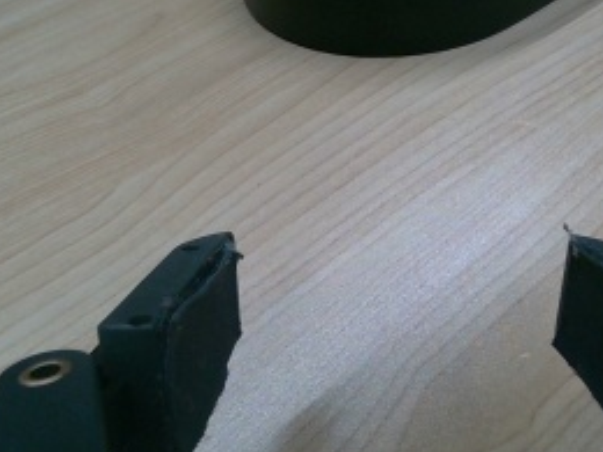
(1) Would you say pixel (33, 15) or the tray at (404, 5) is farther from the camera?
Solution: Pixel (33, 15)
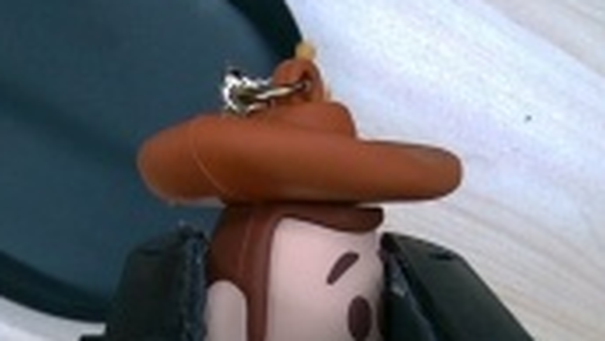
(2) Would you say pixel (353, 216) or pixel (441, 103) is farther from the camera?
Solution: Pixel (441, 103)
